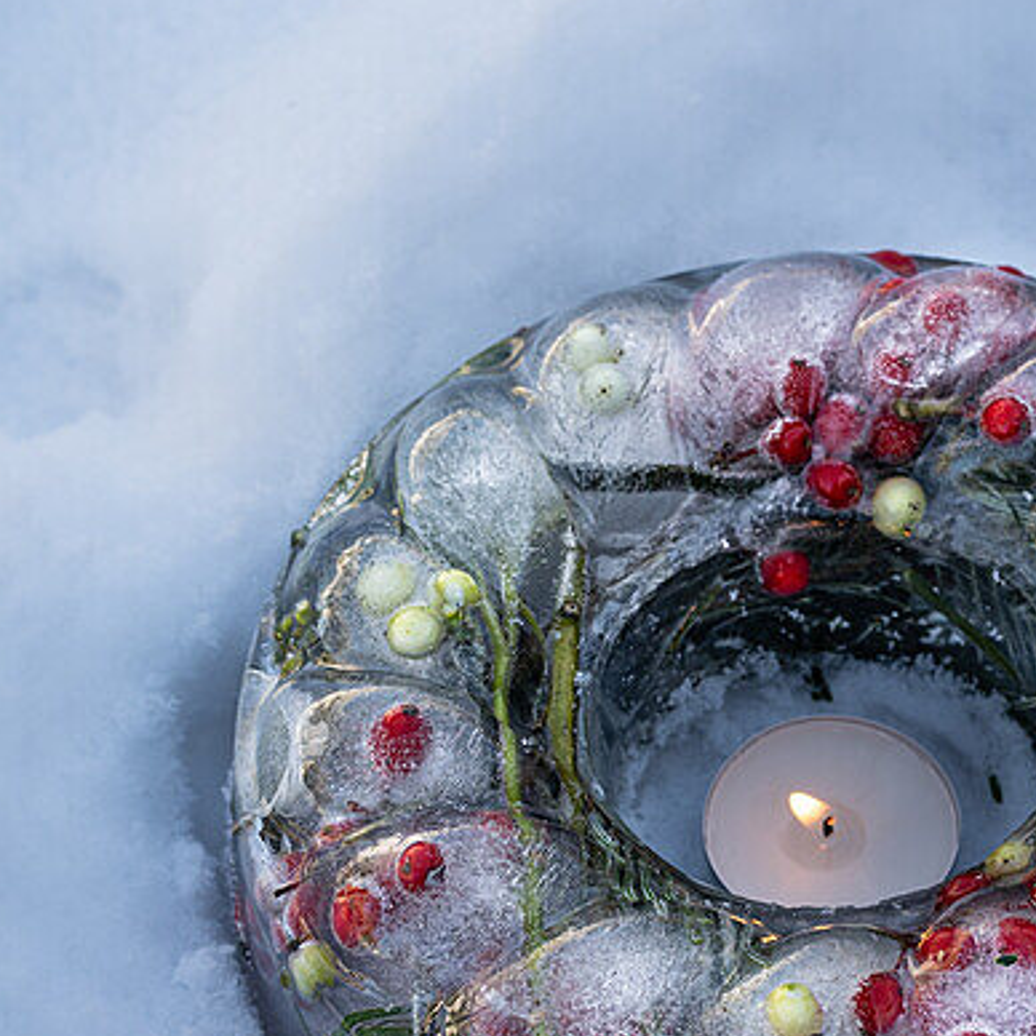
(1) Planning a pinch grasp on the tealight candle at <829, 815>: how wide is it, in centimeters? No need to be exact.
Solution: Approx. 4 centimetres
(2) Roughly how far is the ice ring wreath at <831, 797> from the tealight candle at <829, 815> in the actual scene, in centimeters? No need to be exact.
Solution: Approx. 1 centimetre
